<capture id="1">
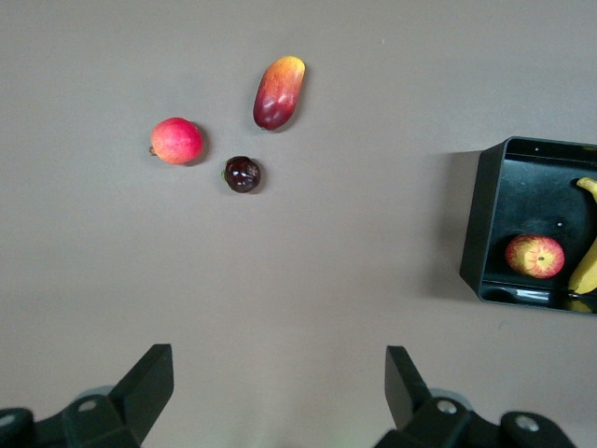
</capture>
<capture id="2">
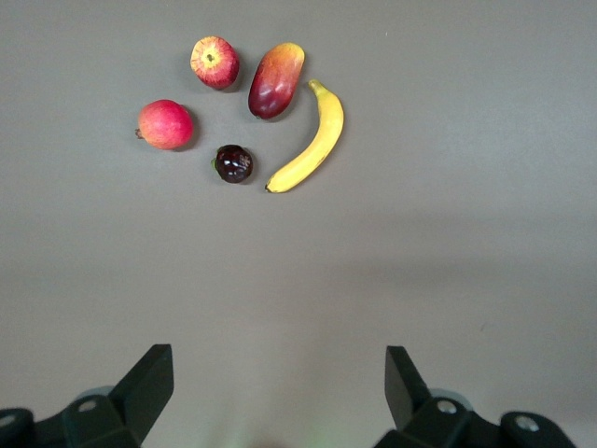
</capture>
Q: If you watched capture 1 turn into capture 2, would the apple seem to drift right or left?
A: Left
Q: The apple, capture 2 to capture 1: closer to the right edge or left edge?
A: Right edge
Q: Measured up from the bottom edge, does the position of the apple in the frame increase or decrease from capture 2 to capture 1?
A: Decrease
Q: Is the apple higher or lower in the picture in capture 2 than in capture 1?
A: Higher
